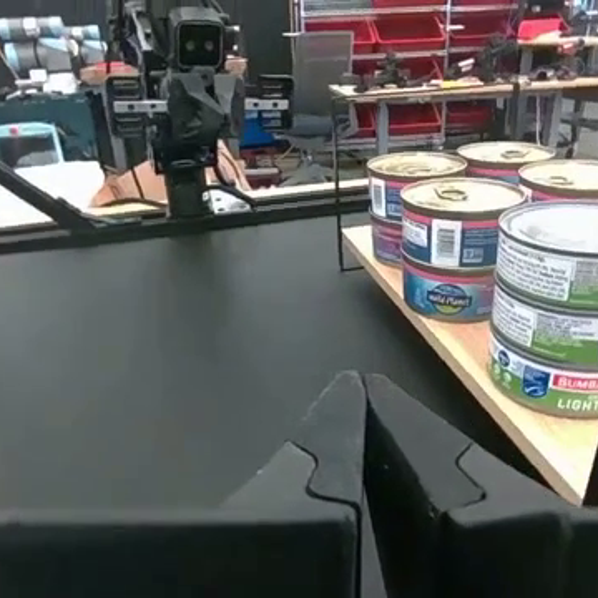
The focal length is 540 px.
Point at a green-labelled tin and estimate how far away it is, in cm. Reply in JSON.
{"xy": [573, 338], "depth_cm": 26.7}
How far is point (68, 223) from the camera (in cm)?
69.9
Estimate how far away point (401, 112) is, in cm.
422.5
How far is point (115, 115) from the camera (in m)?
0.50
